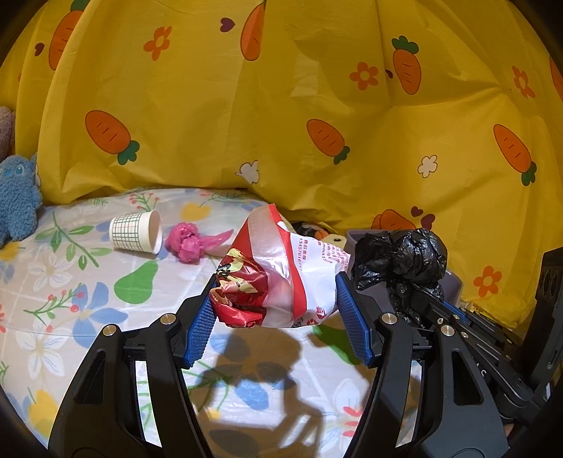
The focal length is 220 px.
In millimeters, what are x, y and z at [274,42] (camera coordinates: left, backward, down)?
(10, -361, -418)

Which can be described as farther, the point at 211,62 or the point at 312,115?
the point at 312,115

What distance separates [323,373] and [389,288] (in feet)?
0.429

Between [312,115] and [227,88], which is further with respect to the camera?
[312,115]

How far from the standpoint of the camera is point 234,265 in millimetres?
101

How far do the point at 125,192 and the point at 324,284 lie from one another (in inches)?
19.51

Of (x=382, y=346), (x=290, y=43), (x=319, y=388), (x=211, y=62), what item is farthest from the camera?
(x=290, y=43)

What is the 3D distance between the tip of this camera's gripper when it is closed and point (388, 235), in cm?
9.7

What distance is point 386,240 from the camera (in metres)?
0.151

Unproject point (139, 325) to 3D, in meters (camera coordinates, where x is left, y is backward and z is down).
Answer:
(0.163, -0.191, 0.117)

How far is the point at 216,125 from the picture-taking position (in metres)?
0.367

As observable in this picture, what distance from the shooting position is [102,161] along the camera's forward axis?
354 millimetres

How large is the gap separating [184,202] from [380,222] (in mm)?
526

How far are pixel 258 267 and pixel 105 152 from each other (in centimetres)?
49.3

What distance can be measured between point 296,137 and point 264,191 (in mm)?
169

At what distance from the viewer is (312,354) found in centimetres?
22.2

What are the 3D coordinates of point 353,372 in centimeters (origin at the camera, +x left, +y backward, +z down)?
(-9.1, -20.4, 18.0)

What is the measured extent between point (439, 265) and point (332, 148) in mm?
506

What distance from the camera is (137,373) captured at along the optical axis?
0.140m

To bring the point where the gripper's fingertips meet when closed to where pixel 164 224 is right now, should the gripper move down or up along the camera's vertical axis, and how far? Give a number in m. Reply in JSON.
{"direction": "up", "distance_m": 0.035}

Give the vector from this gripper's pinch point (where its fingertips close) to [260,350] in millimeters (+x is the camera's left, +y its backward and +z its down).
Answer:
(20, -84, 109)

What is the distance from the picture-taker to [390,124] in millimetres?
539

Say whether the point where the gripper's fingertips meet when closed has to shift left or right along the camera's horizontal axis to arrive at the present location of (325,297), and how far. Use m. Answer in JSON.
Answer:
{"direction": "right", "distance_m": 0.024}

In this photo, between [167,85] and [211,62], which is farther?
[167,85]

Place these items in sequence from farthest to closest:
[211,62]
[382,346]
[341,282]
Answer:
1. [211,62]
2. [341,282]
3. [382,346]

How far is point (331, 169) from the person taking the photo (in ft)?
2.016

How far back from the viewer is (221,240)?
313 mm
